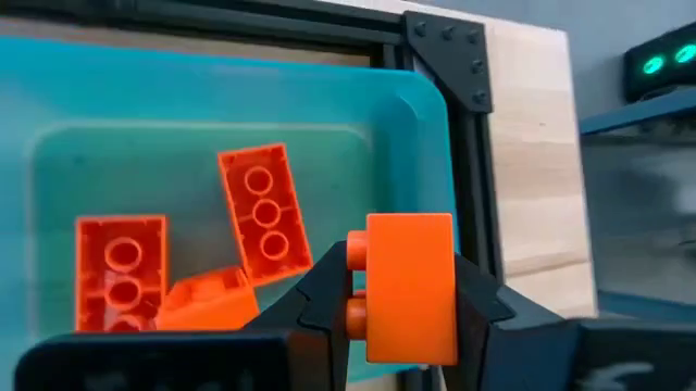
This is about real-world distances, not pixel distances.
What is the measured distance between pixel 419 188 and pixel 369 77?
0.214 feet

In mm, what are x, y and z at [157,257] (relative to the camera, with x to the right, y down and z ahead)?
(-91, 28, 162)

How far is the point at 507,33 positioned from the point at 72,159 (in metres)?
0.301

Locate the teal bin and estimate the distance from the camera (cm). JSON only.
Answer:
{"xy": [429, 129], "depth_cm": 18.2}

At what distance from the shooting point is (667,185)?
1409 millimetres

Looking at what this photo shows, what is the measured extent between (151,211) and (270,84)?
0.088 m

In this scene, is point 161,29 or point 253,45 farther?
point 253,45

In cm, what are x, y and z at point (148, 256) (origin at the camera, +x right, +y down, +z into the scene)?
(-9.5, 2.8, 16.1)

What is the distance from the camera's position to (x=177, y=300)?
144mm

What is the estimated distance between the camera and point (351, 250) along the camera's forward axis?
8.7 cm

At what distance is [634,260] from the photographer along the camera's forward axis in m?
1.280

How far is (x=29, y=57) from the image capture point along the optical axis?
11.4 centimetres

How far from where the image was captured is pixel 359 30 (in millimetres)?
208

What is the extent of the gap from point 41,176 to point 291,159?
0.383 ft

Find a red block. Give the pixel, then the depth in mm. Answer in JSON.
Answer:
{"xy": [410, 288], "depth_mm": 78}

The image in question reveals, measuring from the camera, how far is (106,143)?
17.0 centimetres

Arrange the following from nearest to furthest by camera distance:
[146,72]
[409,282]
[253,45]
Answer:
1. [409,282]
2. [146,72]
3. [253,45]

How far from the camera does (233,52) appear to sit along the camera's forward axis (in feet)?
0.637

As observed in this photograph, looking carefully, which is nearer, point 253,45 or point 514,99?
point 253,45
